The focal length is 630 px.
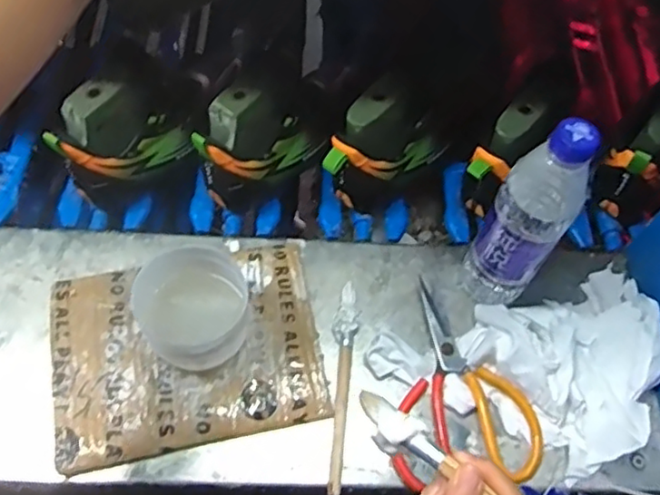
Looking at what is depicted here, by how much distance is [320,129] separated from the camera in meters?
0.703

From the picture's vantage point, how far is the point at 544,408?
56.8 cm

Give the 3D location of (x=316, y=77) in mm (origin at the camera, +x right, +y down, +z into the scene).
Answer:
(-17, -208, 772)

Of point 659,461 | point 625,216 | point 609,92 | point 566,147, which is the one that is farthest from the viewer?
point 609,92

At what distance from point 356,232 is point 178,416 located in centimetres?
27.4

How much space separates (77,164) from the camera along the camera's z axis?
2.016 feet

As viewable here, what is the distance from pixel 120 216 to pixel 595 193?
0.535 metres

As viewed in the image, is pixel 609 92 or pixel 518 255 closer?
pixel 518 255

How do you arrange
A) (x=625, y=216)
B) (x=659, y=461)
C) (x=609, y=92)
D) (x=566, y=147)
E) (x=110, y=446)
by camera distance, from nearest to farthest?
(x=566, y=147), (x=110, y=446), (x=659, y=461), (x=625, y=216), (x=609, y=92)

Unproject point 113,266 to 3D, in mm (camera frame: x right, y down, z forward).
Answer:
(-211, 19, 615)

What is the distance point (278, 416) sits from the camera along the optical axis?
21.90 inches

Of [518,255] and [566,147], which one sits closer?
[566,147]

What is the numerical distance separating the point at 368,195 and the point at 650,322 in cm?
30.1

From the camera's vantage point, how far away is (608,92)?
0.833m

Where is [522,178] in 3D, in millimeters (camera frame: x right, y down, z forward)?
(148, -53, 483)

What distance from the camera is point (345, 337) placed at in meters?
0.592

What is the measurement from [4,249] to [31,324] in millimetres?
89

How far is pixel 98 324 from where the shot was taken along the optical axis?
57.9cm

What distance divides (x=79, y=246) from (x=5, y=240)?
72mm

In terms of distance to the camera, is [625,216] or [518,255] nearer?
[518,255]

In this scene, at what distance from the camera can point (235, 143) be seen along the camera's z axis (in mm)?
616

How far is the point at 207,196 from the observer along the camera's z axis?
69.2 cm

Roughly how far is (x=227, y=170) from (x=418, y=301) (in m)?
0.230
